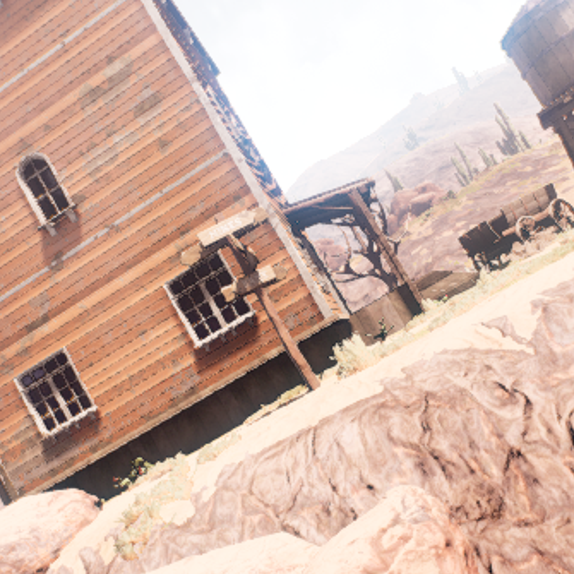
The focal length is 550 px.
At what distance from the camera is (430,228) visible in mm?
32299

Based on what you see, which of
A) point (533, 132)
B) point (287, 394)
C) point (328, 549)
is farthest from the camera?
point (533, 132)

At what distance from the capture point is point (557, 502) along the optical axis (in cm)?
399

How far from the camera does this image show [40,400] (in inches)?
472

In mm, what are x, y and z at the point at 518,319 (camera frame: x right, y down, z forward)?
(2217, 329, 5249)

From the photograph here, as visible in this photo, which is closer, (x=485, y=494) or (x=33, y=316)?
(x=485, y=494)

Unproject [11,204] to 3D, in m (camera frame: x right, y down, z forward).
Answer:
(-6.08, -1.77, 12.19)

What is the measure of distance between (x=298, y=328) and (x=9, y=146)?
757 cm

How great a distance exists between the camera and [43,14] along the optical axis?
1229cm

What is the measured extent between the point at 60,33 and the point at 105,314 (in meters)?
6.16

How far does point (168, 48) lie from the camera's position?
1174 centimetres

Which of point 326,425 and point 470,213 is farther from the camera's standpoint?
point 470,213

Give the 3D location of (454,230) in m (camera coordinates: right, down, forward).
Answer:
(9.08, -2.96, 29.93)

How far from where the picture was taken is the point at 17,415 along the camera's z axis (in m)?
11.9

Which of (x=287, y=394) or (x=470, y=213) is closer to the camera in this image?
(x=287, y=394)

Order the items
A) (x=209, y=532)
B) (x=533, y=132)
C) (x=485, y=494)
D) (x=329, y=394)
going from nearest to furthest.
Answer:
(x=485, y=494) < (x=209, y=532) < (x=329, y=394) < (x=533, y=132)

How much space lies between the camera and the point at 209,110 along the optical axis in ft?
37.6

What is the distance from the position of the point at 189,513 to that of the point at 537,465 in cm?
352

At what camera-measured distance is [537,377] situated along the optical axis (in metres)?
4.71

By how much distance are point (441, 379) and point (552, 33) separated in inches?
596

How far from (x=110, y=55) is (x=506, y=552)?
1183cm

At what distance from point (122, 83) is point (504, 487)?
10946 mm

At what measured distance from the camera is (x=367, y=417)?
537cm
